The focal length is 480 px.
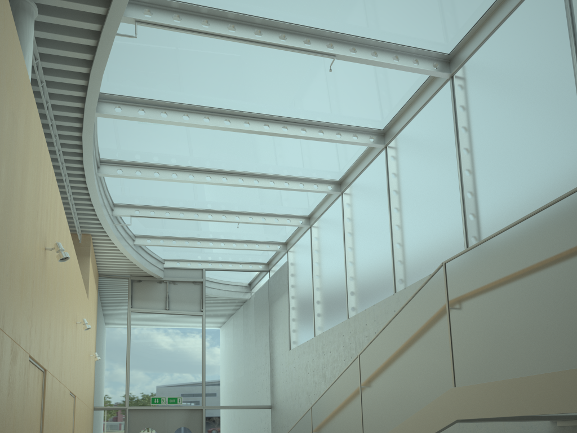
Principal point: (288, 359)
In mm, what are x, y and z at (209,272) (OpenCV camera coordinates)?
(-2267, -2498, 13708)

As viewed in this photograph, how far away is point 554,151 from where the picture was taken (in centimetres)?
475

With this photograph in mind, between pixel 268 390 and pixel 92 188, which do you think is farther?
pixel 268 390

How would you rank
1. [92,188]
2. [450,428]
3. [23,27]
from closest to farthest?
[23,27]
[450,428]
[92,188]

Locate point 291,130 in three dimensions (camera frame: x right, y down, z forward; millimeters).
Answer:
(48, -3529, 7370)

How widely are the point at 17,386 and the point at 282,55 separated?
5046 mm

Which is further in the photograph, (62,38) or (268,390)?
(268,390)

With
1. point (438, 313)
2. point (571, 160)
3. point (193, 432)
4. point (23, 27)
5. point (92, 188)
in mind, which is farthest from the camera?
point (193, 432)

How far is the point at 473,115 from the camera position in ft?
19.3

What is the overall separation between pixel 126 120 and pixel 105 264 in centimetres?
550

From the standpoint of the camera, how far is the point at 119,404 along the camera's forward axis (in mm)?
12378

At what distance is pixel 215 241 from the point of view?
12.1 meters

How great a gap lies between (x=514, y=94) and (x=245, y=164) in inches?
183

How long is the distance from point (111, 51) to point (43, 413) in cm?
430

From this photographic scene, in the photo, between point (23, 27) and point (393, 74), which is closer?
point (23, 27)

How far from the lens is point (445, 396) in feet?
12.3

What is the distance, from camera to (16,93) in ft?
10.8

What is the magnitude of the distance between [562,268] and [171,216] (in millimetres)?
8699

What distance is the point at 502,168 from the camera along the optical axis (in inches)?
213

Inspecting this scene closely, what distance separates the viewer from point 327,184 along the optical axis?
943 cm

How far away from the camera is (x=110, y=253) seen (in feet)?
36.7

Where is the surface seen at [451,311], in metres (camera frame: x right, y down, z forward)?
(1.27, -0.38, 3.72)

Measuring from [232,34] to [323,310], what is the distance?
5.73 metres
